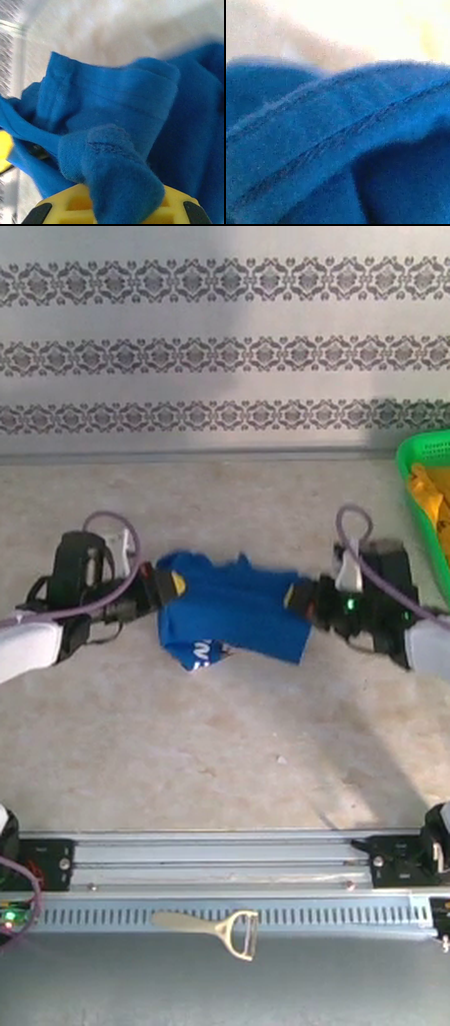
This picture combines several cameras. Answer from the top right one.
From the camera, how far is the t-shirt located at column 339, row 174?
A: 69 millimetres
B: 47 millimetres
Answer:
A
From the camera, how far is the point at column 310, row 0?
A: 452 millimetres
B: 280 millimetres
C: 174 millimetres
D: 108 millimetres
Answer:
B
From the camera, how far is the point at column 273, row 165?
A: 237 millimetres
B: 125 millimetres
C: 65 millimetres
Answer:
C
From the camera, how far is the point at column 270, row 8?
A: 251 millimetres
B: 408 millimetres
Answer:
A
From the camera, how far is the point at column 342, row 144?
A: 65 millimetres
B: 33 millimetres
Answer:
A
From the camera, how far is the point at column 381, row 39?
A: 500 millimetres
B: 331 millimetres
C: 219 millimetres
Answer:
B
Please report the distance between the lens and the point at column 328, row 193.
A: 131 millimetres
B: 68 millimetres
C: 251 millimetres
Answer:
B
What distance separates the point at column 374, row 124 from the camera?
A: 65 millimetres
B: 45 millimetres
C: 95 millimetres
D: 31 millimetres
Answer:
A
